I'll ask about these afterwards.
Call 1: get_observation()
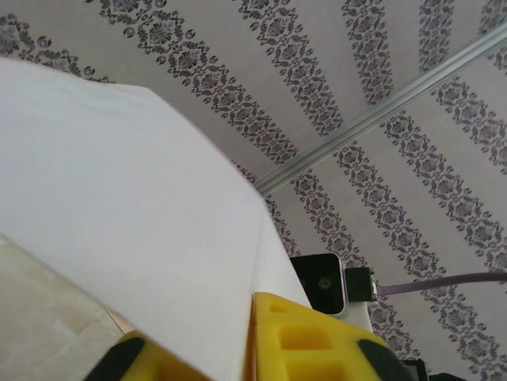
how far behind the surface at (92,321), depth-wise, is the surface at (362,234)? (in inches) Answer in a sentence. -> The front-to-back separation from the surface at (92,321) back to the surface at (362,234) is 16.3 in.
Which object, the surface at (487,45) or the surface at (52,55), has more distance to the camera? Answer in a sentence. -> Comparing the surface at (487,45) with the surface at (52,55), the object at greater depth is the surface at (487,45).
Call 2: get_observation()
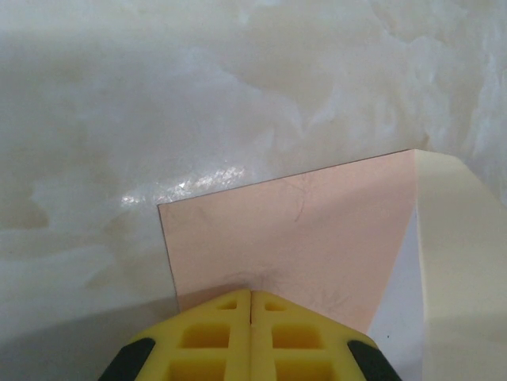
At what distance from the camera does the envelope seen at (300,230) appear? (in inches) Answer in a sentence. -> Along the camera's viewing axis, the envelope seen at (300,230) is 4.1 in out.
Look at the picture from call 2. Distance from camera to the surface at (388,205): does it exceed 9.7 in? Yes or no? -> No
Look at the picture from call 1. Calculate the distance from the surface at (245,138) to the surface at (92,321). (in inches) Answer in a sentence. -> Between the surface at (245,138) and the surface at (92,321), the distance is 18.4 in.
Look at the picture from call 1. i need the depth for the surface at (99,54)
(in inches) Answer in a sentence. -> The surface at (99,54) is at a depth of 15.9 in.
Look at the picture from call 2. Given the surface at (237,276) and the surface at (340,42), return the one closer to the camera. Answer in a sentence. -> Measured from the camera, the closer of the surface at (237,276) and the surface at (340,42) is the surface at (237,276).
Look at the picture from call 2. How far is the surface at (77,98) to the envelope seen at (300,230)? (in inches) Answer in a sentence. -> distance from the surface at (77,98) to the envelope seen at (300,230) is roughly 2.9 in
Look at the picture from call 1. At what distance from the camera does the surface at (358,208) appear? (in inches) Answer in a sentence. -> Judging by eye, the surface at (358,208) is 30.2 in from the camera.
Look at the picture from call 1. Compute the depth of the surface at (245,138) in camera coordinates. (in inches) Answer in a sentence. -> The z-distance from the camera to the surface at (245,138) is 27.1 in.
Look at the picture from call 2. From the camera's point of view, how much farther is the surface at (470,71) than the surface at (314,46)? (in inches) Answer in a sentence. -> Seen from the camera, the surface at (470,71) lies further off than the surface at (314,46) by about 2.2 in.
